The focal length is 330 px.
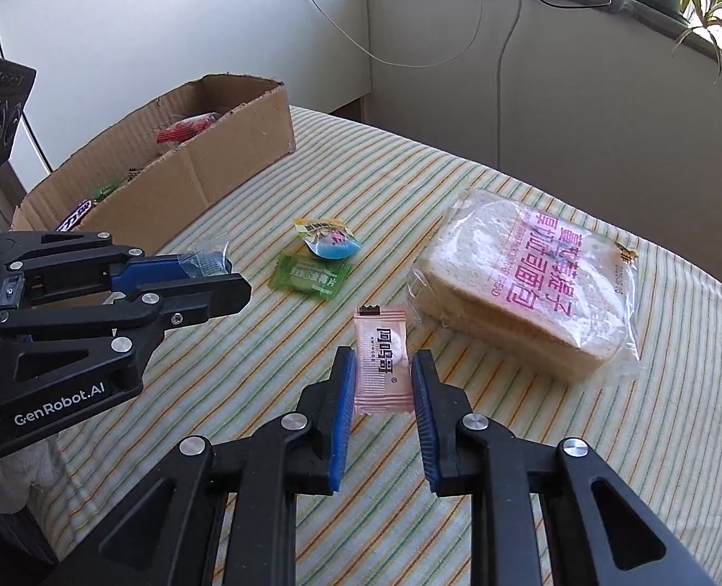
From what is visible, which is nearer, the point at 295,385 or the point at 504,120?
the point at 295,385

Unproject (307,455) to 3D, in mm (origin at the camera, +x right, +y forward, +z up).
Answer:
(-14, 75, -40)

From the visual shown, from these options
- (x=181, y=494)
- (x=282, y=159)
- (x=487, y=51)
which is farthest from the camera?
(x=487, y=51)

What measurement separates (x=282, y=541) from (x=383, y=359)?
8.7cm

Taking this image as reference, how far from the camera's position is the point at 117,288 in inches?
4.62

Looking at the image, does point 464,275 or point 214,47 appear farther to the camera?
point 214,47

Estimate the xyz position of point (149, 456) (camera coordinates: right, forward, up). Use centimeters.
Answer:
(-10.8, 12.9, -8.4)

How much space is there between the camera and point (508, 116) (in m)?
0.483

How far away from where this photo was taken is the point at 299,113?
0.320 meters

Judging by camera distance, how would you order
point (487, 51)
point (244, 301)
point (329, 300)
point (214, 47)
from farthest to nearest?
point (487, 51) → point (214, 47) → point (329, 300) → point (244, 301)

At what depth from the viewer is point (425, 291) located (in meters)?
0.141

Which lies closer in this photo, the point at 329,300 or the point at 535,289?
the point at 535,289

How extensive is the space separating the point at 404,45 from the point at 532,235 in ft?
1.869

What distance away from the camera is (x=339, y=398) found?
92 mm

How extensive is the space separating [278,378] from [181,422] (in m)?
0.057

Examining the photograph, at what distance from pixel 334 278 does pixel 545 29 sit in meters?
0.506

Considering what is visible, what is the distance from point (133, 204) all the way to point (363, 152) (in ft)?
0.599

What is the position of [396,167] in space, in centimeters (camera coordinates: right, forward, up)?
(2.7, 24.5, 9.8)

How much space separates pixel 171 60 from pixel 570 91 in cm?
58.7

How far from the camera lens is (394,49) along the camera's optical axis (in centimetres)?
52.8

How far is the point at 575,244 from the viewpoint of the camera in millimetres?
146

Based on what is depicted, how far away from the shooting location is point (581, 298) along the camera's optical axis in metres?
0.124

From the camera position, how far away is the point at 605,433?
12.0cm
